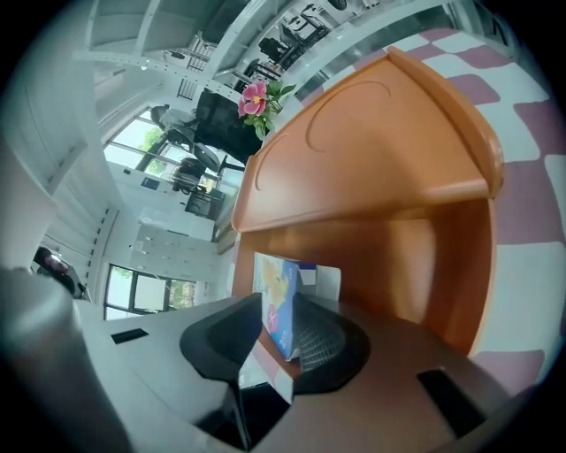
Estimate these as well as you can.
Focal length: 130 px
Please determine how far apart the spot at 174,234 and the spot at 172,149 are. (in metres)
2.916 metres
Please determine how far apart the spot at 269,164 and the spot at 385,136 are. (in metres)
0.139 metres
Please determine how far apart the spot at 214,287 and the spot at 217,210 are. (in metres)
1.805 metres
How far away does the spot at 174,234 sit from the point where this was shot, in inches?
91.2 inches
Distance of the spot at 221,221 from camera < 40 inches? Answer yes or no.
no
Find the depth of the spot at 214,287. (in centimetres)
256.2 centimetres
